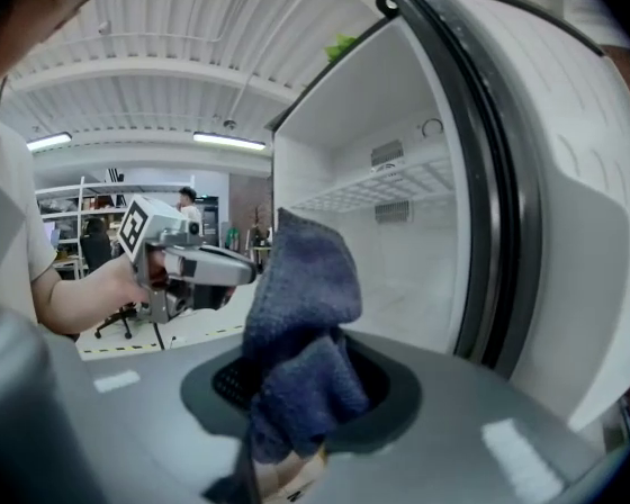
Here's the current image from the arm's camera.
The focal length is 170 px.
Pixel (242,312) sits 192.3 cm from the camera.
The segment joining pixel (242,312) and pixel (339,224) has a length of 190.4 cm.
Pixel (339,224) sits 50.6 cm from the camera.
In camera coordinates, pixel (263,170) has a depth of 351.1 cm.
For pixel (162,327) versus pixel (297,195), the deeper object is pixel (162,327).
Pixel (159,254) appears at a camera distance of 15.6 cm.
